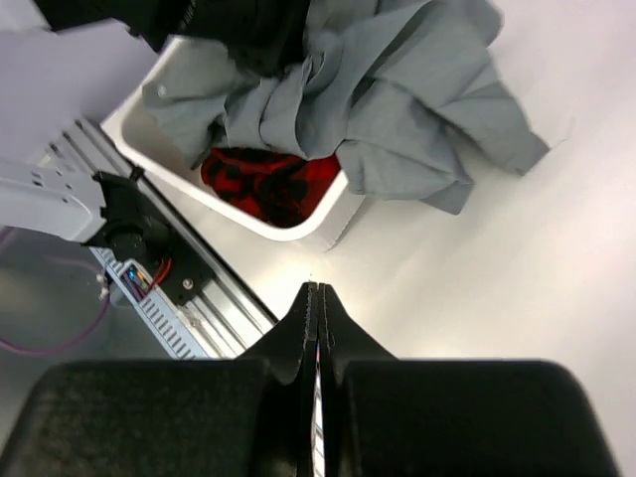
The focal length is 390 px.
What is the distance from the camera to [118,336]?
54.4 centimetres

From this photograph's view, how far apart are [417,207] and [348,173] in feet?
0.601

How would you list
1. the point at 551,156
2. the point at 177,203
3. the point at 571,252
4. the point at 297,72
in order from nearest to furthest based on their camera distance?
the point at 297,72 < the point at 571,252 < the point at 551,156 < the point at 177,203

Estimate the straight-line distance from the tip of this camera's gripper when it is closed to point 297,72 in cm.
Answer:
27.4

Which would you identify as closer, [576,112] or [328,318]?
[328,318]

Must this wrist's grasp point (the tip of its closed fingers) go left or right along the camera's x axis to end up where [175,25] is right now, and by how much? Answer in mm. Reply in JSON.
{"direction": "left", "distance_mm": 101}

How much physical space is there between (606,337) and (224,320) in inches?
17.82

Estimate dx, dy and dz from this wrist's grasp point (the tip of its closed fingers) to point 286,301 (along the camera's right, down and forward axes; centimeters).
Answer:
(-4.4, 5.7, 35.8)

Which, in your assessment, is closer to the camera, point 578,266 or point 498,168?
point 578,266

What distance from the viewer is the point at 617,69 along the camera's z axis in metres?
0.501

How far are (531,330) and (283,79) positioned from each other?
38.0 cm

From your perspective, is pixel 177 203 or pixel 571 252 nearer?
pixel 571 252

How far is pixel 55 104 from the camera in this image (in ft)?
2.095

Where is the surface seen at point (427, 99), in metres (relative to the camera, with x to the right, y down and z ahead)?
(0.096, -0.130, 0.353)

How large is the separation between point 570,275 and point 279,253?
1.166 ft

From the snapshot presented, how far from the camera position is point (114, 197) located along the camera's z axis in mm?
438

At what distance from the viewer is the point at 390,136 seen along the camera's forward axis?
0.351 meters

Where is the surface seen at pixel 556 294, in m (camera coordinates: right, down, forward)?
(0.268, 0.059, 0.442)

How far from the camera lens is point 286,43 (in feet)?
1.131

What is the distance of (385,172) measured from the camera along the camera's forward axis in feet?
1.148

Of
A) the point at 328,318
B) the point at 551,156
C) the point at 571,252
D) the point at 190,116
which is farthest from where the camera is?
the point at 551,156

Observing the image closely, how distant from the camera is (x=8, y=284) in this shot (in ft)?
2.002

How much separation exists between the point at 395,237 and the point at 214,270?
25.1 centimetres

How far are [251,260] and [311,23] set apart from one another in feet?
0.984

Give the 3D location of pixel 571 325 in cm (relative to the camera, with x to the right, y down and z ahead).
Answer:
(27.9, 9.2, 43.1)

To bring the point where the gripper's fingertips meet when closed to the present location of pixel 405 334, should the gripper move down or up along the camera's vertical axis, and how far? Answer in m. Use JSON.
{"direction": "down", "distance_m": 0.090}

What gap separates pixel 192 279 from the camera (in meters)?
0.537
